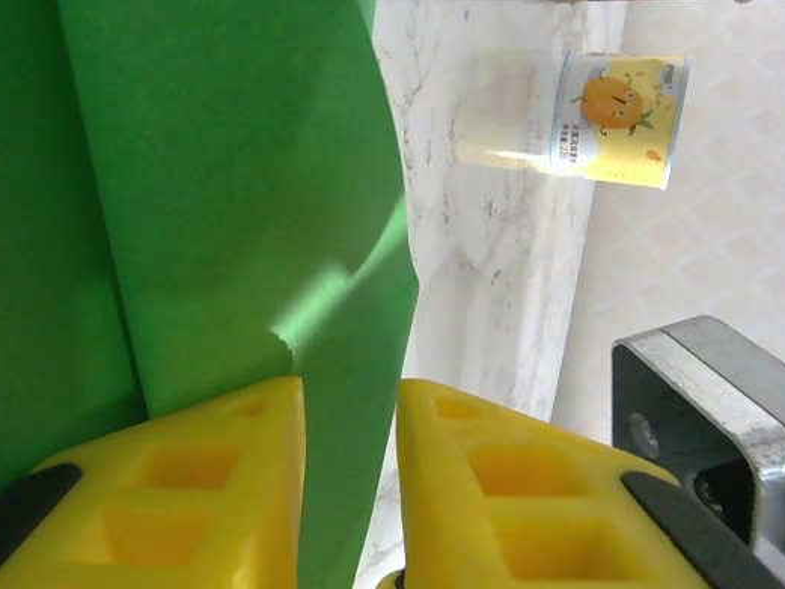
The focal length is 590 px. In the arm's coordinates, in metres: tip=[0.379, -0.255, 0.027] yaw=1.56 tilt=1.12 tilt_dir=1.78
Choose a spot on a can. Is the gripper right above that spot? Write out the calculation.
Can: pixel (620, 103)
Where the gripper would land: (311, 396)
Error right in the picture ≈ 0.273 m
Error up in the picture ≈ 0.021 m
Picture right, in the arm's axes = (cos(yaw), sin(yaw)) = (cos(1.56), sin(1.56)) = (0.011, 1.000)
Picture up, in the arm's axes = (-sin(yaw), cos(yaw)) = (-1.000, 0.011)
Move = error right · picture right + error up · picture up = 0.273 · (0.011, 1.000) + 0.021 · (-1.000, 0.011) = (-0.018, 0.273) m
New position = tip + move = (0.379, -0.255) + (-0.018, 0.273) = (0.361, 0.018) m
Length of the move = √((-0.018)² + 0.273²) = 0.274 m
Lined up (within 0.02 m)? 0.274 ≥ 0.02, so no
